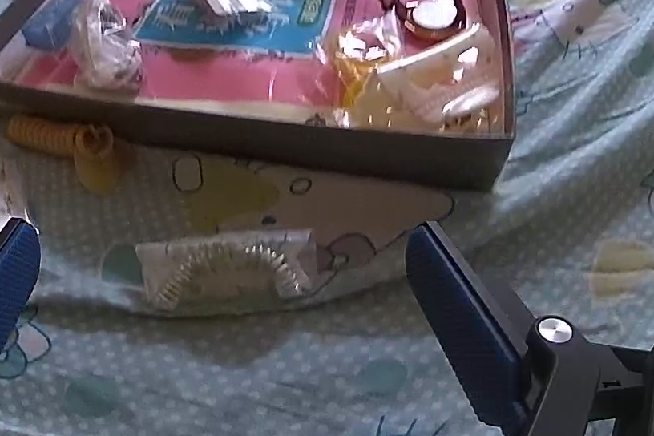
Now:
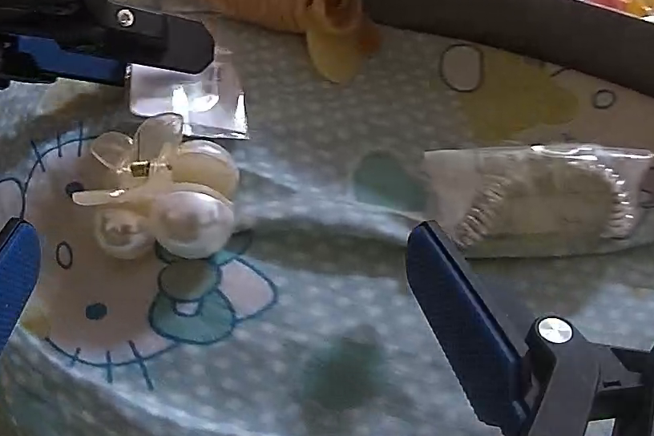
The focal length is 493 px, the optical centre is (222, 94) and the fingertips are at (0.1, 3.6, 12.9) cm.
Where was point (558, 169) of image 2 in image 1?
[227, 252]
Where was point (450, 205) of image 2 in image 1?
[151, 283]
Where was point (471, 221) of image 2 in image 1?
[166, 293]
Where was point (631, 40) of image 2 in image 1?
[317, 140]
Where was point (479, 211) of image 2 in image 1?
[171, 286]
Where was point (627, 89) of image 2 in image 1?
[330, 172]
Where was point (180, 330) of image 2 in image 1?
out of view
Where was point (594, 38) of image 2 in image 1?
[279, 141]
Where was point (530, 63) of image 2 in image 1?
[239, 164]
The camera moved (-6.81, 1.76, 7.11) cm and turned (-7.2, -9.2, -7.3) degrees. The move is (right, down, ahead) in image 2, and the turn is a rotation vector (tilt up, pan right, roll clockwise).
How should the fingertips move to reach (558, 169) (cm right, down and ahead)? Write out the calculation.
Same point in image 1: (227, 252)
Lens distortion: too large to triangulate
Estimated depth ≈ 11.2 cm
Right of the camera ≈ 9.3 cm
Down from the camera ≈ 2.1 cm
Offset = (right, down, depth) − fingertips = (9.3, 2.1, 11.2) − (0.1, 3.6, 12.9) = (9.2, -1.5, -1.7) cm
If I closed now, would that point be between the fingertips? no
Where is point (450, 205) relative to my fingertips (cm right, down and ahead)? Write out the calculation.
Same point in image 1: (151, 283)
Lens distortion: too large to triangulate
Estimated depth ≈ 12.3 cm
Right of the camera ≈ 6.3 cm
Down from the camera ≈ 3.1 cm
Offset = (right, down, depth) − fingertips = (6.3, 3.1, 12.3) − (0.1, 3.6, 12.9) = (6.2, -0.5, -0.6) cm
If I closed now, would that point be between the fingertips? no
